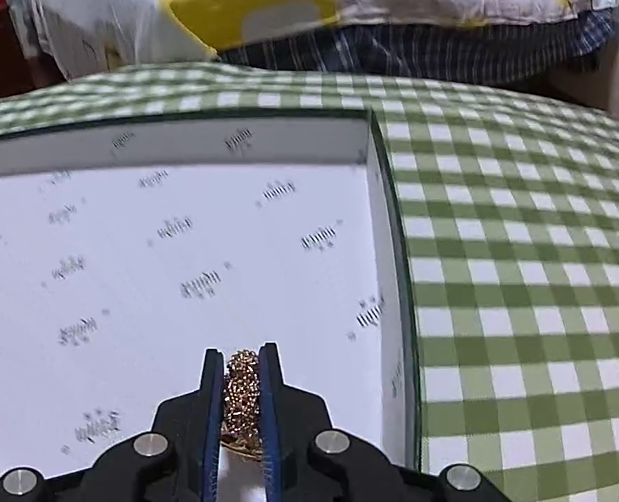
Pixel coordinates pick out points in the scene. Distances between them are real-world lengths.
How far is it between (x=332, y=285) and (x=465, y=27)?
2.141ft

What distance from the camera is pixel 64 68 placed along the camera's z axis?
3.595 feet

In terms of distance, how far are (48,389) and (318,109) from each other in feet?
0.632

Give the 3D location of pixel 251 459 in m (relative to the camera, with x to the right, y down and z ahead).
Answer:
(-0.017, 0.068, 0.126)

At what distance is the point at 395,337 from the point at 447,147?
160 millimetres

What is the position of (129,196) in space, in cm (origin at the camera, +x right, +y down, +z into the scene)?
(-10.1, -3.2, 22.5)

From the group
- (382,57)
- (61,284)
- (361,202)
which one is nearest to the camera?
(61,284)

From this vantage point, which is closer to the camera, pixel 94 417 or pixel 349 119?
pixel 94 417

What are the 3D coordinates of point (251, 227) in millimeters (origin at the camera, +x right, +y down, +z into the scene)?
(-28, -12, 206)

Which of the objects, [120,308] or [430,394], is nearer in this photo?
[430,394]

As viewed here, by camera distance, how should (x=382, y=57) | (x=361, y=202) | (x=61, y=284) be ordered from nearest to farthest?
(x=61, y=284) → (x=361, y=202) → (x=382, y=57)

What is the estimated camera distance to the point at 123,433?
13.2 centimetres

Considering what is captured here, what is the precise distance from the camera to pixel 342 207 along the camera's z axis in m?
0.216

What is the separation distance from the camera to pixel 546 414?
5.48 inches

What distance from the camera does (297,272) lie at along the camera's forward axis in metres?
0.186

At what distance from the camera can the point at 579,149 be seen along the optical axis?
27.1 cm

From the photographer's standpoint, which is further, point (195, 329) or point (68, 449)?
point (195, 329)

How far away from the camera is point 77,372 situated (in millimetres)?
148

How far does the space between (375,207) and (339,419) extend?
0.102 meters

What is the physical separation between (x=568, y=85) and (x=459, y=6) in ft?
3.239

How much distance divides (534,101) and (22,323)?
1.477 feet

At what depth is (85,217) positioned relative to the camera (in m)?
0.214

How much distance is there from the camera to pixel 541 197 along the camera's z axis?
9.03 inches
